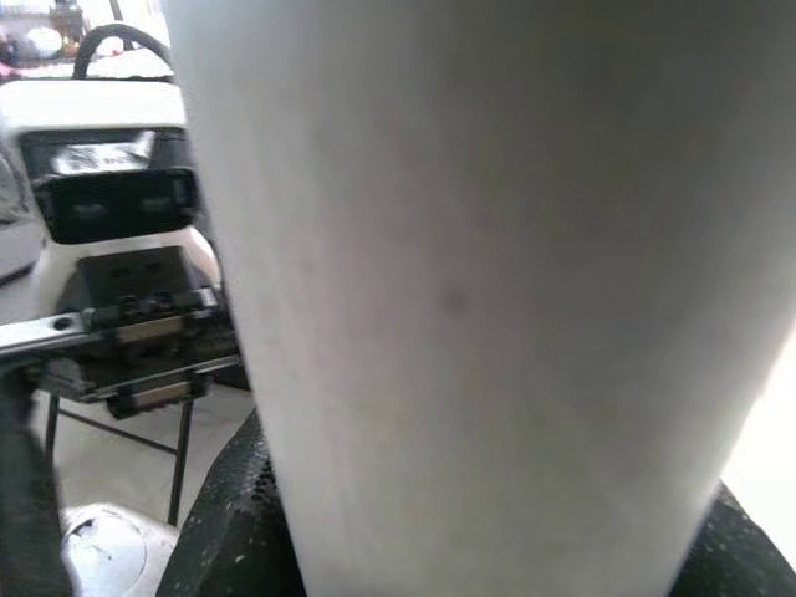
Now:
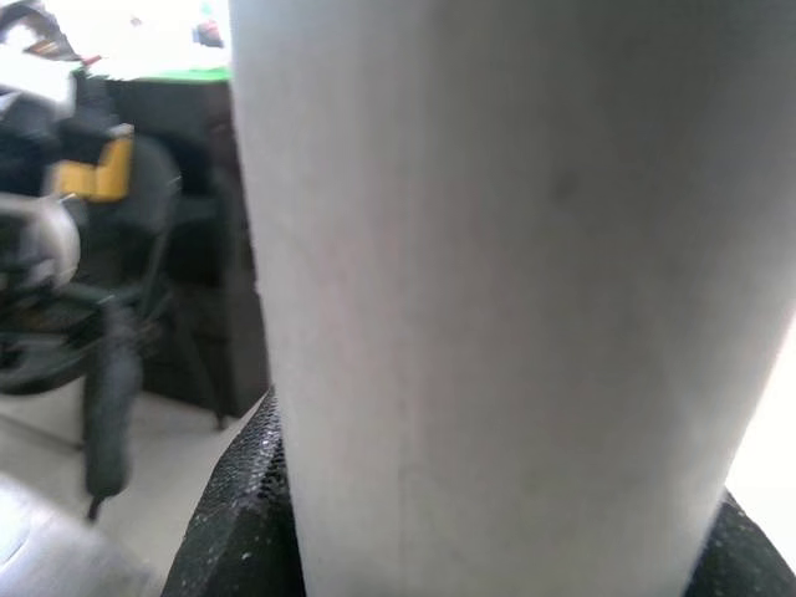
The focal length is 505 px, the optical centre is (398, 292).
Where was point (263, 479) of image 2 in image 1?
on the gripper
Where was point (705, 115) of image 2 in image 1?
out of view
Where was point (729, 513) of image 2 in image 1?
on the gripper
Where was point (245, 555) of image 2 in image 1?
on the gripper
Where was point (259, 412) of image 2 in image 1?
on the gripper
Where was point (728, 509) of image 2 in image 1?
on the gripper
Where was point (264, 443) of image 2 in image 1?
on the gripper
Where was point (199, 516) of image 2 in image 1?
on the gripper
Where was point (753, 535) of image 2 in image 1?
on the gripper
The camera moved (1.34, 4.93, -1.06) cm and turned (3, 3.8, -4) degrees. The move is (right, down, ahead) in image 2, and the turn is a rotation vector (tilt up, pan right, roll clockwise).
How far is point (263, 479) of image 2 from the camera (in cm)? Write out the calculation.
Match in image 1: it moves with the camera, so can't triangulate
Depth by eye ≈ 6.3 cm
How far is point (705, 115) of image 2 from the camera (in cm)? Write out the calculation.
Match in image 1: out of view, so can't triangulate
Depth by eye ≈ 3.9 cm
